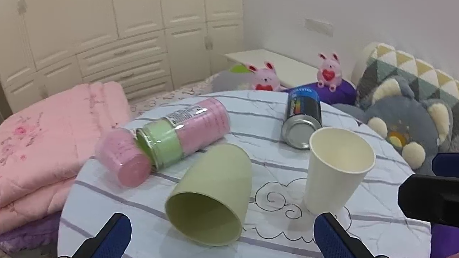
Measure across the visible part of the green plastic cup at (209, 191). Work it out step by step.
Real size ≈ 11.6 cm
Edges: (197, 242), (222, 143)
Apparent size = sqrt((222 - 197)^2 + (242 - 143)^2) = 102 px
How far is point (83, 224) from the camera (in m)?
0.24
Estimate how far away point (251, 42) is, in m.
1.94
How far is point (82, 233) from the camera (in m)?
0.23
